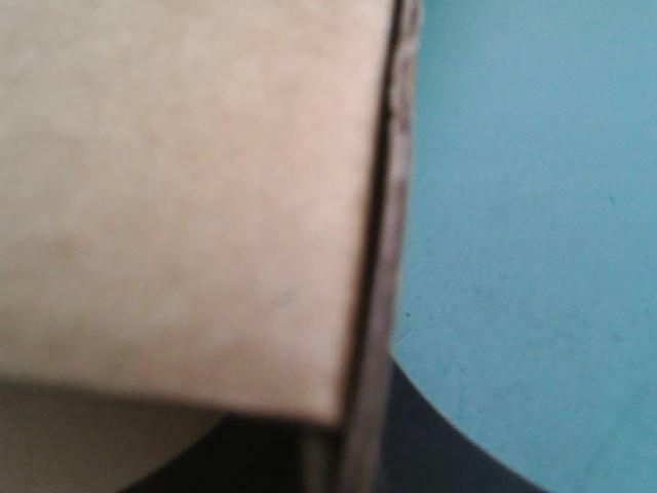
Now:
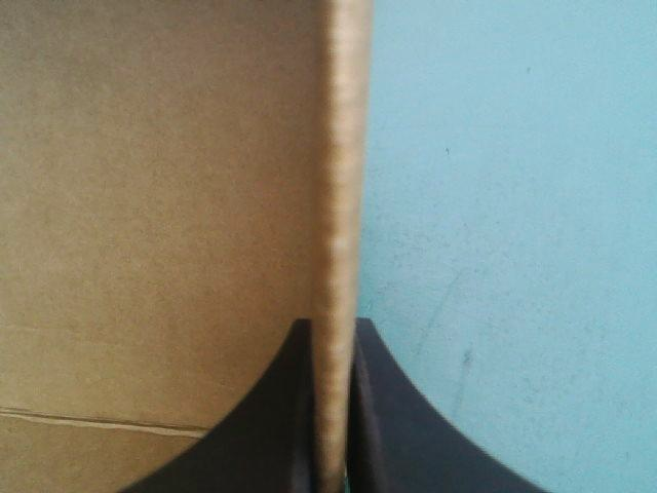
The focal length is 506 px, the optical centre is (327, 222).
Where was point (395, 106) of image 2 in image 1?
[526, 88]
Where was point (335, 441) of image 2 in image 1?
moved
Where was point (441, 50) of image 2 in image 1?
[596, 31]
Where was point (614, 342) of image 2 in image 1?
out of view
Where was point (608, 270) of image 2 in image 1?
out of view
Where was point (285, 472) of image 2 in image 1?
on the gripper
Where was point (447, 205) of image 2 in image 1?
[607, 233]
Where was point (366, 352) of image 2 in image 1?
on the gripper
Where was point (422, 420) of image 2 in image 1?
on the gripper
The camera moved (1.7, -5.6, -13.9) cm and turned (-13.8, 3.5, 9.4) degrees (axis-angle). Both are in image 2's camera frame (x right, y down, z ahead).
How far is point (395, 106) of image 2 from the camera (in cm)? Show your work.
In image 1: (526, 88)
Lens distortion: small
Corrected for the turn = (526, 88) rotated by (13.8, -3.5, -9.4) degrees = (473, -81)
Parallax in y = -81 - 106 = -187 px
Pixels from centre = -81 - 222 = -303 px
Depth = (focal length × move down - pixels from centre × move ahead) / parallax = (506 × (-5.6) - (-303) × (-13.9)) / (-187) = (-2833.6 - 4211.7) / (-187) = -7045.3 / (-187) = 37.7 cm
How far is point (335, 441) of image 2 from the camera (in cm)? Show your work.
In image 1: it moved, so can't triangulate
Estimated depth ≈ 9.7 cm
